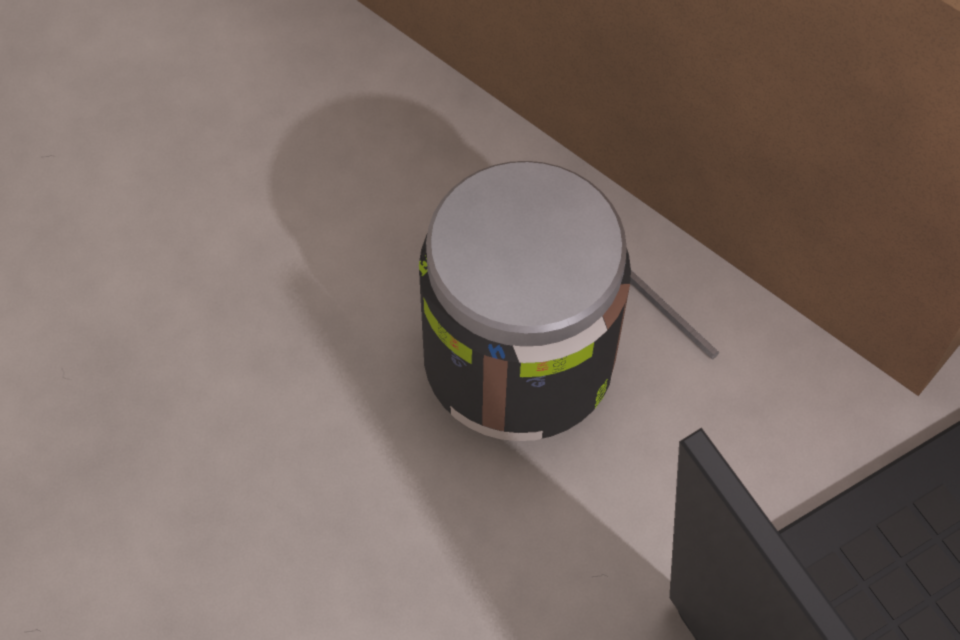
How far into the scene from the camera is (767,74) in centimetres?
59.2

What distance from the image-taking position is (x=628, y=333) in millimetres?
692

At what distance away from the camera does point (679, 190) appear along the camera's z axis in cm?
69.5

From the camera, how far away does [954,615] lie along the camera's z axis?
0.619 metres

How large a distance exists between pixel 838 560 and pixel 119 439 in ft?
1.005

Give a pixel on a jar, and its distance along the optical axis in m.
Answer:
[523,299], 0.585 m

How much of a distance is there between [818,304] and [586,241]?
140 mm

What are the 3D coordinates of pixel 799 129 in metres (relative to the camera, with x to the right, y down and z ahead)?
(0.124, -0.074, 0.603)

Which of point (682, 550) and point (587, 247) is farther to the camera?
point (587, 247)

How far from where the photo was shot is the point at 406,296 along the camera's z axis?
700 millimetres

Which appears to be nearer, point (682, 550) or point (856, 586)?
point (682, 550)

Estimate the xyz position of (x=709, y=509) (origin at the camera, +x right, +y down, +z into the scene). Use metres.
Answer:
(0.070, 0.058, 0.471)

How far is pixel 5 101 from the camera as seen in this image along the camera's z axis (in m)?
0.749

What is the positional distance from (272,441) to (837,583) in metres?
0.243

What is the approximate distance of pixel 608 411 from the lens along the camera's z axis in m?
0.674

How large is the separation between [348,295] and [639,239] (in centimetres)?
13.6

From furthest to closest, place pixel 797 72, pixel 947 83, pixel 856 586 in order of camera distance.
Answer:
pixel 856 586 > pixel 797 72 > pixel 947 83

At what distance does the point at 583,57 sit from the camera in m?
0.673
